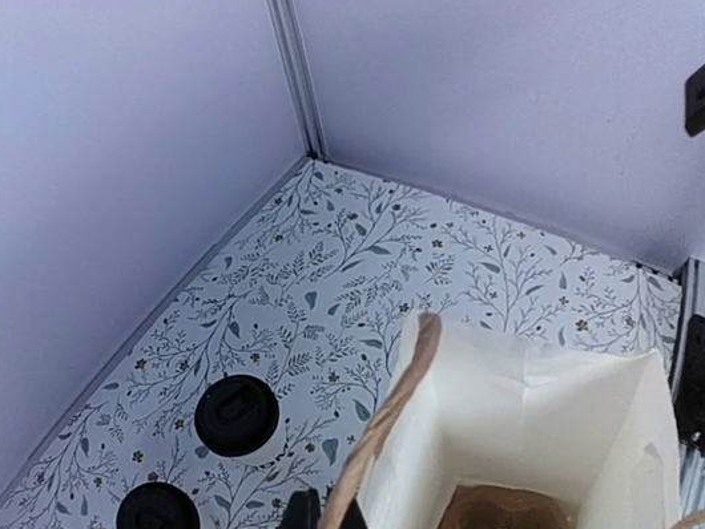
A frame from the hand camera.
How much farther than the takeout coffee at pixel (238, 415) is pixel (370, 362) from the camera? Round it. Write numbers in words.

Six inches.

